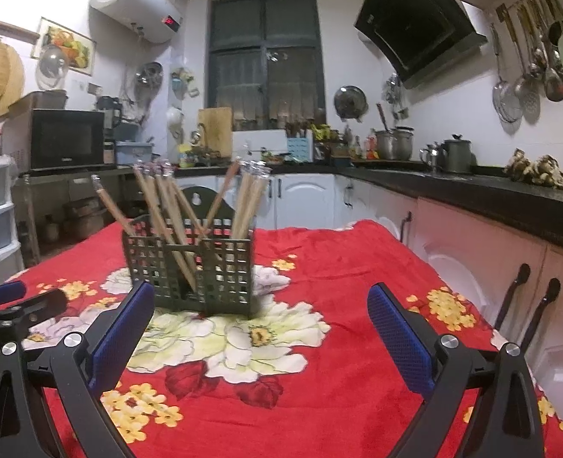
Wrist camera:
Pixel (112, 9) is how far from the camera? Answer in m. About 1.022 m
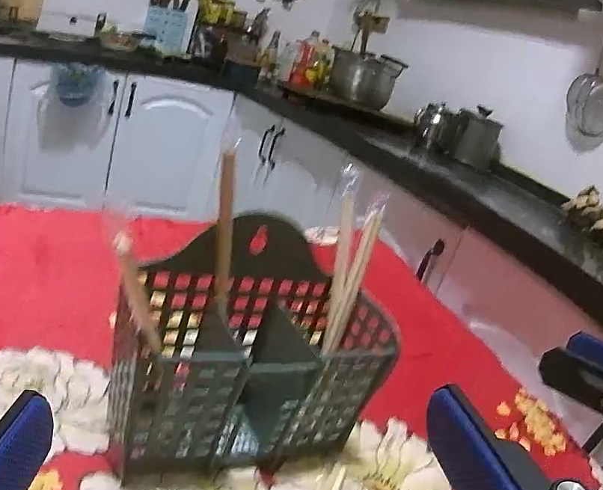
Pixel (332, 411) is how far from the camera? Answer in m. About 0.309 m
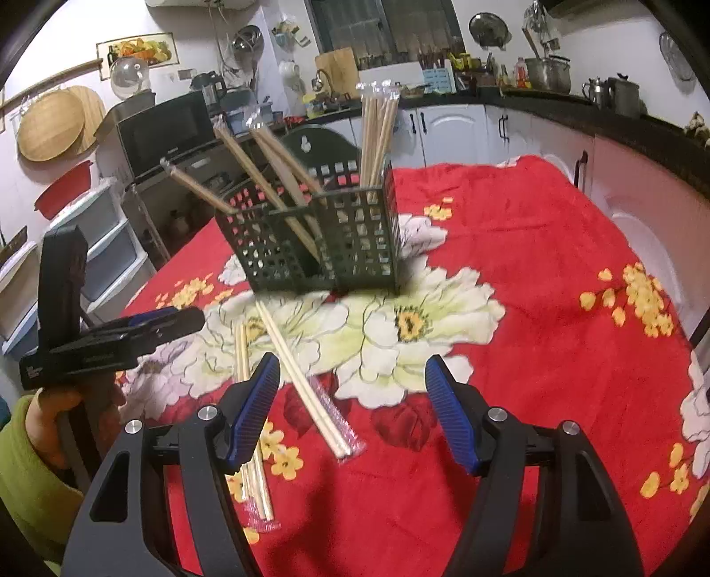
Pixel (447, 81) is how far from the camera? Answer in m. About 1.458 m
